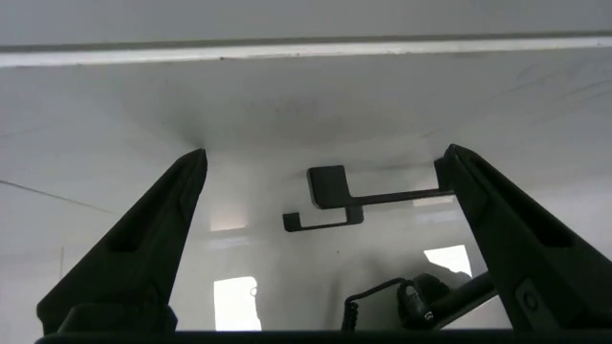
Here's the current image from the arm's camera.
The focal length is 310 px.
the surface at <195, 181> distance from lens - 107 mm
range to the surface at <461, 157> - 108 mm
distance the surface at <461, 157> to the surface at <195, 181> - 93 mm
